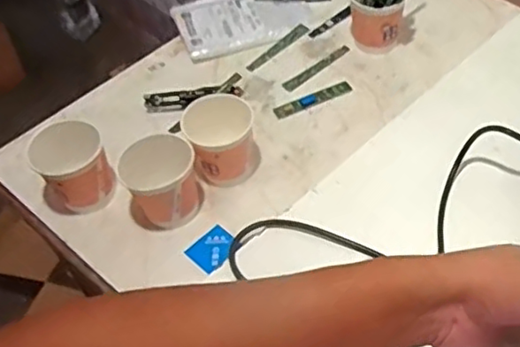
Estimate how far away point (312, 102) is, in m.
0.722
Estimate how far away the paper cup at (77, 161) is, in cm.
62.1
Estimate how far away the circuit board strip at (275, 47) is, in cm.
77.0
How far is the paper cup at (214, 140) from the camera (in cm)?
63.5
